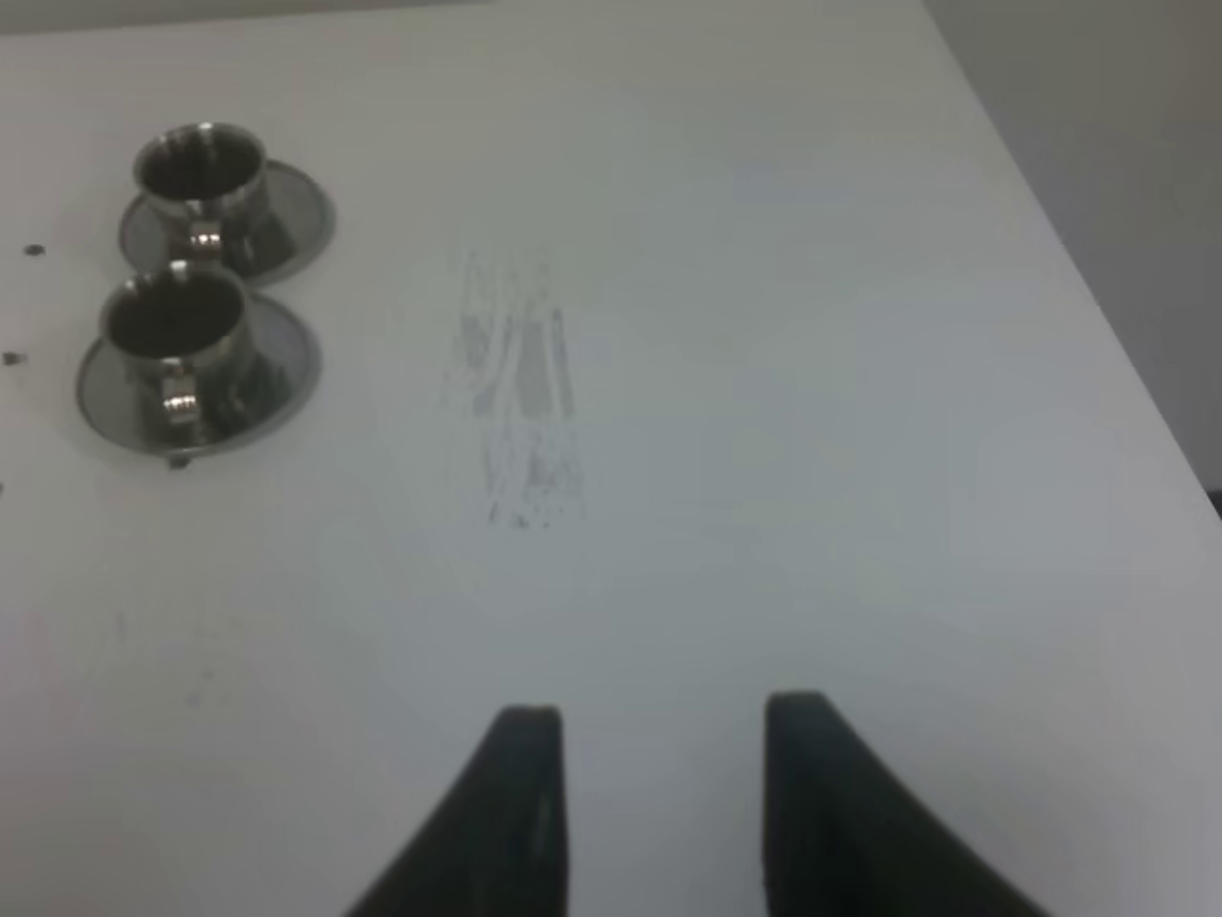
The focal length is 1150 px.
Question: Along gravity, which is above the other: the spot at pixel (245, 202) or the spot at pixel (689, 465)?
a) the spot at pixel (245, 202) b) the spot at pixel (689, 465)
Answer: a

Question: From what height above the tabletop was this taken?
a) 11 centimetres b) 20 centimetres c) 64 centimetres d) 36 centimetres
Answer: d

